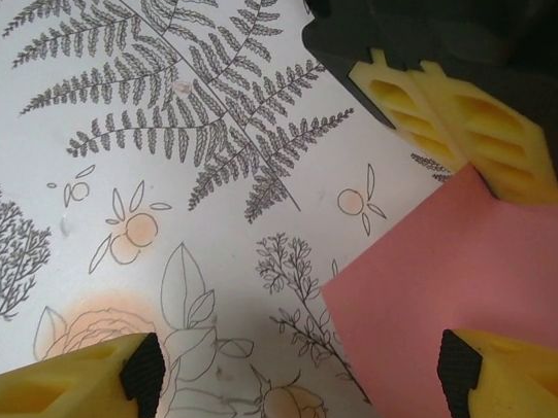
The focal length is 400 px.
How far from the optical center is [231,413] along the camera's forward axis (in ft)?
0.395

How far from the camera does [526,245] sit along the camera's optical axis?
0.118m

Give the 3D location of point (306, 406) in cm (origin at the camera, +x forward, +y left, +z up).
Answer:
(11.9, -0.8, -5.8)

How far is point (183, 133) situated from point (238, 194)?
0.028 m

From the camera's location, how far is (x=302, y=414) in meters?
0.119

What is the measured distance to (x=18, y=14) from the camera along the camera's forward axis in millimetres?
144

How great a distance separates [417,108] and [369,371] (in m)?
0.079

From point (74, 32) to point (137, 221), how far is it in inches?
2.84

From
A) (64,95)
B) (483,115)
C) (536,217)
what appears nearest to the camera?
(483,115)

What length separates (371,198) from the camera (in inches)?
4.98

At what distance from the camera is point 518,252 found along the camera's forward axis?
0.389 feet

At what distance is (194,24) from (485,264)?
12.4cm

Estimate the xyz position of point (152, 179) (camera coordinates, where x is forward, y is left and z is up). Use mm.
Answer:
(132, 41, 10)

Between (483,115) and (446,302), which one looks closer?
(483,115)

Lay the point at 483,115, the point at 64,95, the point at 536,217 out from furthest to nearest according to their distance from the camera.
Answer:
the point at 64,95 > the point at 536,217 > the point at 483,115

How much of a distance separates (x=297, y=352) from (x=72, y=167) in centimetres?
9.4

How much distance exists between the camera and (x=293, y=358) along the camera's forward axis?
12.1 centimetres

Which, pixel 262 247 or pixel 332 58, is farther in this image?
pixel 262 247

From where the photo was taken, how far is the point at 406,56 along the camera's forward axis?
5.9 centimetres

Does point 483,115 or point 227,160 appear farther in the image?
point 227,160

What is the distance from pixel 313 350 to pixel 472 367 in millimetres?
53

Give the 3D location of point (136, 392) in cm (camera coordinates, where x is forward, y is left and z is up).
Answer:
(8.4, 2.9, -3.8)

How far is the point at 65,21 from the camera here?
142mm
